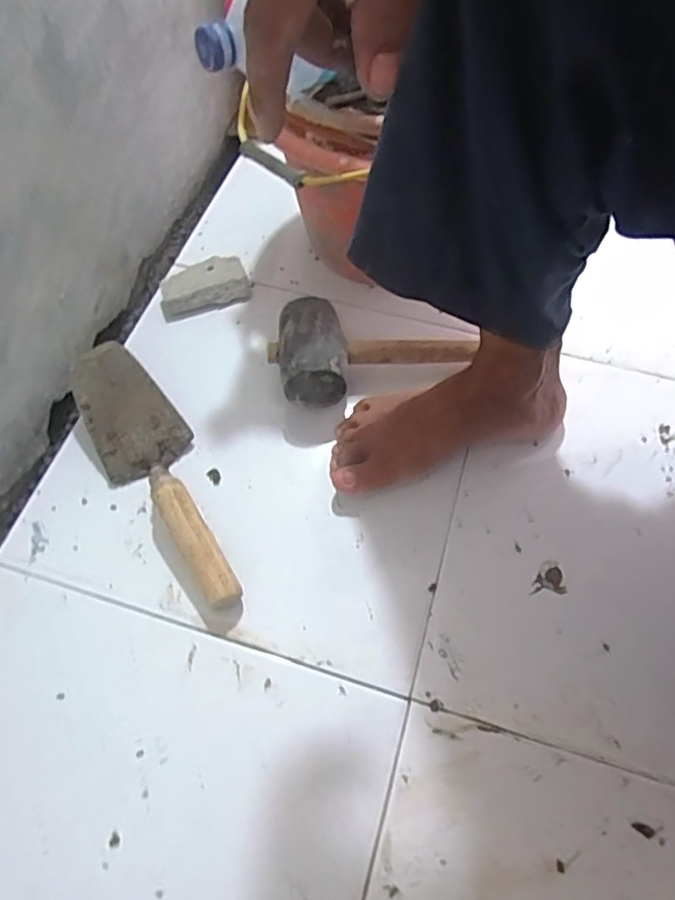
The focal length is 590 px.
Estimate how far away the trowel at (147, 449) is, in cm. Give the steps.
Opposite edges: (101, 343), (217, 609)
True size ≈ 27.9 cm
Apparent size = √((217 - 101)² + (609 - 343)²) = 290 px
Depth = focal length × true size / apparent size = 590 × 27.9 / 290 = 56.8 cm
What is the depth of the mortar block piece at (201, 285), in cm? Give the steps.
Opposite edges: (160, 302), (248, 276)
True size ≈ 10.8 cm
Apparent size = √((248 - 160)² + (302 - 276)²) = 92 px
Depth = focal length × true size / apparent size = 590 × 10.8 / 92 = 69.3 cm
